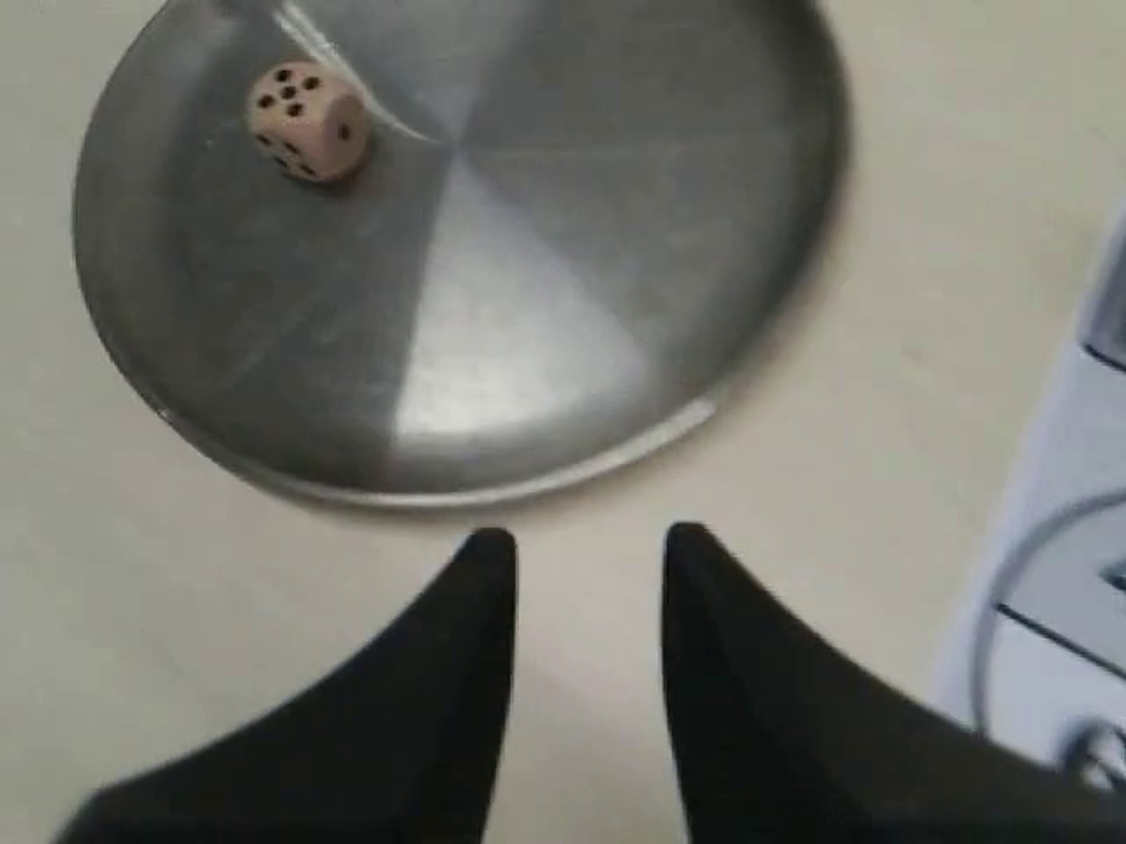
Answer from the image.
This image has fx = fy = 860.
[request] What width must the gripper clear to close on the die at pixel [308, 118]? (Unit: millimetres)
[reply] 43 millimetres
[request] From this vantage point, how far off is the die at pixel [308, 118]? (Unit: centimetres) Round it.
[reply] 29 centimetres
